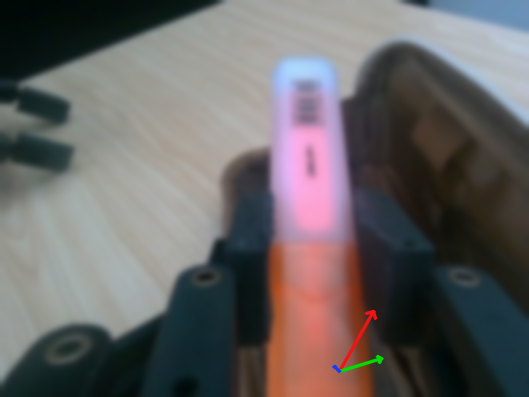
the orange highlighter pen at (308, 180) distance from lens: 0.108 meters
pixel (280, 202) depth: 0.103 meters
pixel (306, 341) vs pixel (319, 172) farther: pixel (319, 172)
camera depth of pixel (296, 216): 0.098 meters
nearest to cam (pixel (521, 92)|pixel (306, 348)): pixel (306, 348)
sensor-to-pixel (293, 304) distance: 0.085 meters
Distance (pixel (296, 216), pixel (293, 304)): 0.024 meters
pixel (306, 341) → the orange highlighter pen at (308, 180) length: 0.047 meters
